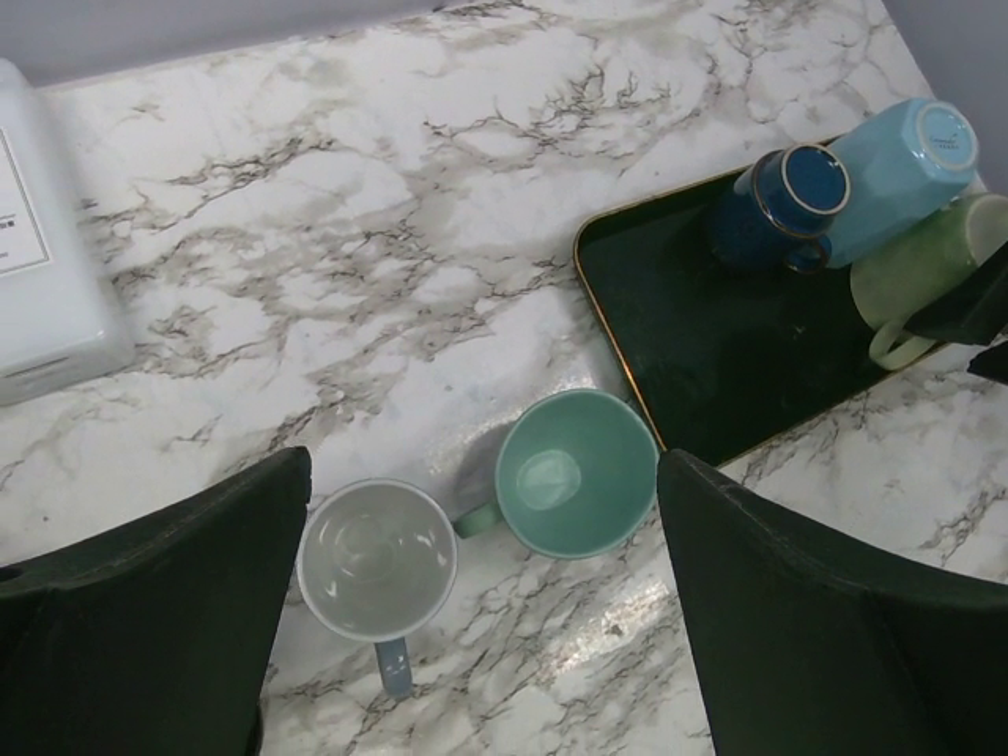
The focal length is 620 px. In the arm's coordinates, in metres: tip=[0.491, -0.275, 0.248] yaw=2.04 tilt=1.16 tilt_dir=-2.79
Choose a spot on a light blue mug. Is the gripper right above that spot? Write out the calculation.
Light blue mug: pixel (900, 177)
Spot straight below the gripper: (413, 506)
Error right in the image ~ 0.288 m
Error up in the image ~ 0.203 m
Image right, in the arm's axes = (cos(yaw), sin(yaw)) = (cos(2.04), sin(2.04)) = (-0.452, 0.892)
Image up, in the arm's axes = (-sin(yaw), cos(yaw)) = (-0.892, -0.452)
Move = error right * image right + error up * image up = 0.288 * (-0.452, 0.892) + 0.203 * (-0.892, -0.452) = (-0.311, 0.165) m
New position = tip + move = (0.491, -0.275) + (-0.311, 0.165) = (0.180, -0.110) m
Distance to move = sqrt((-0.311)**2 + 0.165**2) = 0.352 m
Lined up (within 0.02 m)? 0.352 >= 0.02, so no
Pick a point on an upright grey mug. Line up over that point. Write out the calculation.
Upright grey mug: pixel (378, 559)
Spot straight below the gripper: (413, 506)
Error right in the image ~ -0.012 m
Error up in the image ~ -0.024 m
Image right, in the arm's axes = (cos(yaw), sin(yaw)) = (cos(2.04), sin(2.04)) = (-0.452, 0.892)
Image up, in the arm's axes = (-sin(yaw), cos(yaw)) = (-0.892, -0.452)
Move = error right * image right + error up * image up = -0.012 * (-0.452, 0.892) + (-0.024) * (-0.892, -0.452) = (0.027, 0.000) m
New position = tip + move = (0.491, -0.275) + (0.027, 0.000) = (0.518, -0.275) m
Distance to move = sqrt(0.027**2 + 0.000**2) = 0.027 m
Lined up before moving (within 0.02 m)? 0.027 >= 0.02, so no
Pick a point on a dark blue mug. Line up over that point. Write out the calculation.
Dark blue mug: pixel (781, 207)
Spot straight below the gripper: (413, 506)
Error right in the image ~ 0.220 m
Error up in the image ~ 0.187 m
Image right, in the arm's axes = (cos(yaw), sin(yaw)) = (cos(2.04), sin(2.04)) = (-0.452, 0.892)
Image up, in the arm's axes = (-sin(yaw), cos(yaw)) = (-0.892, -0.452)
Move = error right * image right + error up * image up = 0.220 * (-0.452, 0.892) + 0.187 * (-0.892, -0.452) = (-0.266, 0.112) m
New position = tip + move = (0.491, -0.275) + (-0.266, 0.112) = (0.225, -0.163) m
Distance to move = sqrt((-0.266)**2 + 0.112**2) = 0.289 m
Lined up before moving (within 0.02 m)? 0.289 >= 0.02, so no
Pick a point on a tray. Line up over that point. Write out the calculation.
Tray: pixel (693, 331)
Spot straight below the gripper: (413, 506)
Error right in the image ~ 0.199 m
Error up in the image ~ 0.129 m
Image right, in the arm's axes = (cos(yaw), sin(yaw)) = (cos(2.04), sin(2.04)) = (-0.452, 0.892)
Image up, in the arm's axes = (-sin(yaw), cos(yaw)) = (-0.892, -0.452)
Move = error right * image right + error up * image up = 0.199 * (-0.452, 0.892) + 0.129 * (-0.892, -0.452) = (-0.205, 0.119) m
New position = tip + move = (0.491, -0.275) + (-0.205, 0.119) = (0.286, -0.156) m
Distance to move = sqrt((-0.205)**2 + 0.119**2) = 0.237 m
Lined up before moving (within 0.02 m)? 0.237 >= 0.02, so no
